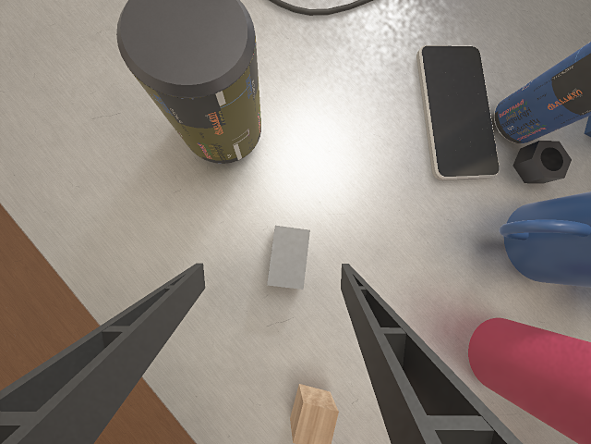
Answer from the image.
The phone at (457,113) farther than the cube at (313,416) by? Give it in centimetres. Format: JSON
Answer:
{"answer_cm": 6.9}
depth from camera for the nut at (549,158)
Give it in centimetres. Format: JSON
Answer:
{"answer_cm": 26.6}
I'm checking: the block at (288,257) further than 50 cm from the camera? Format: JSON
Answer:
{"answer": false}
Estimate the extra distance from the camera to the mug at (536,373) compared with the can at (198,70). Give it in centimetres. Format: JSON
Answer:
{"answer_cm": 4.7}
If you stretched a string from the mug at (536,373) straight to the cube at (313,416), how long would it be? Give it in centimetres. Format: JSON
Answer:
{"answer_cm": 16.4}
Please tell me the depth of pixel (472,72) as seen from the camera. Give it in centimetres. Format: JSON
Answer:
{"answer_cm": 27.1}
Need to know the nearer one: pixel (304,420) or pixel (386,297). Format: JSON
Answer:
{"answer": "pixel (304,420)"}
